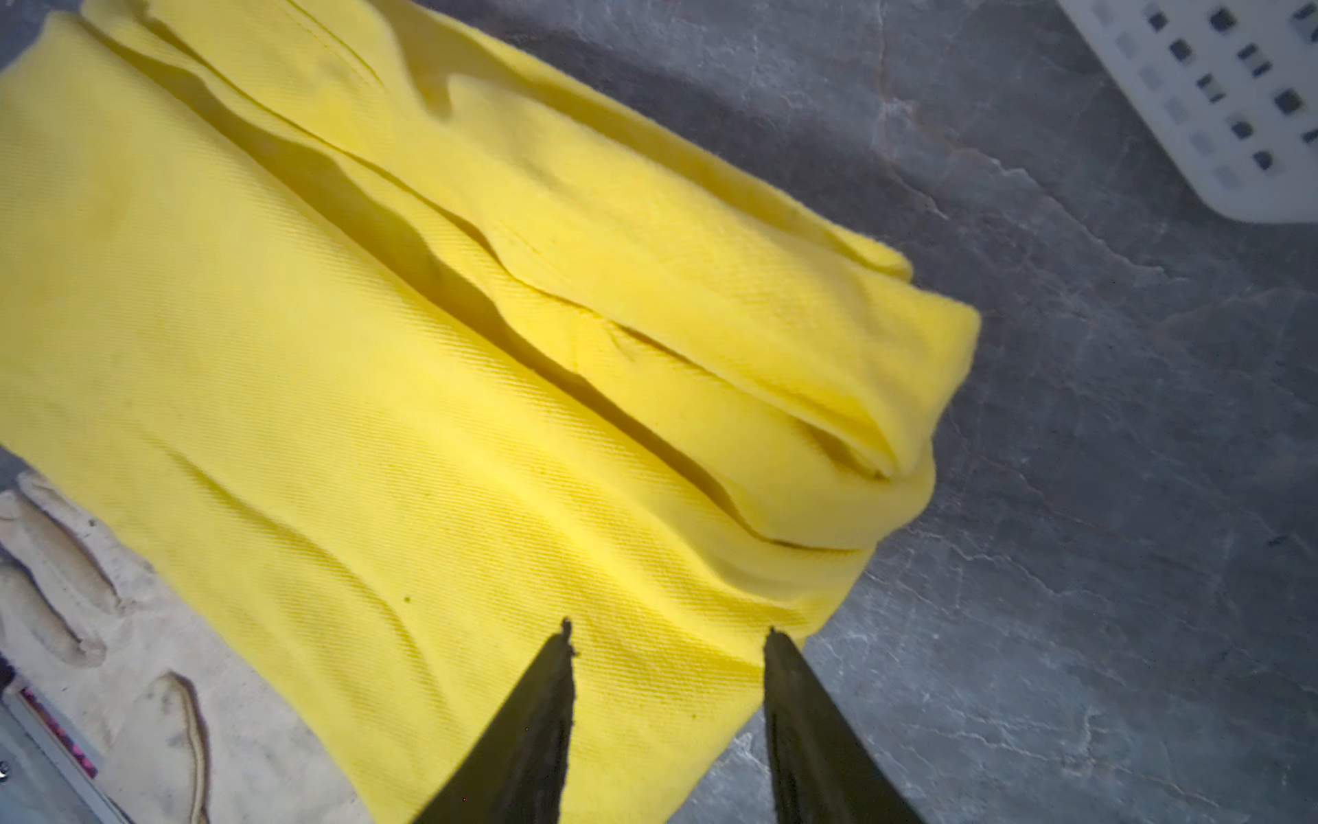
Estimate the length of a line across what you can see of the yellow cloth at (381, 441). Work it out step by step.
Actual size: about 24.2 cm
Edge pixels: (259, 671), (574, 81)
Size in pixels = sqrt((574 - 259)^2 + (671 - 81)^2) = 669 px
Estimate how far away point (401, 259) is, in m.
0.15
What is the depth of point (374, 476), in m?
0.17
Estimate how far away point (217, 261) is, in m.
0.17
